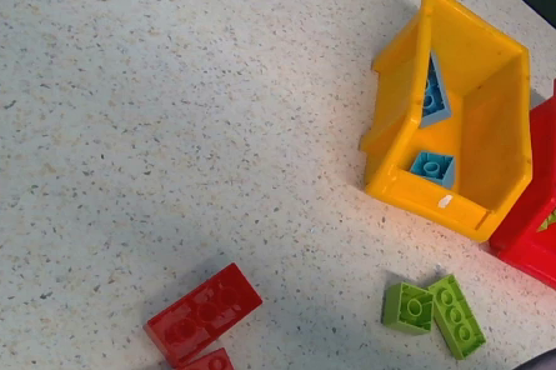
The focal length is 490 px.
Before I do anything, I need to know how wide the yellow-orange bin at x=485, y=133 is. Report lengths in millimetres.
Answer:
161
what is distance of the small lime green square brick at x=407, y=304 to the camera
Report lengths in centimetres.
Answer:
36.1
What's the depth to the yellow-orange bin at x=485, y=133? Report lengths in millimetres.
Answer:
443
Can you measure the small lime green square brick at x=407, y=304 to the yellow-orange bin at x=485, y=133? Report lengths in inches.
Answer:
7.4
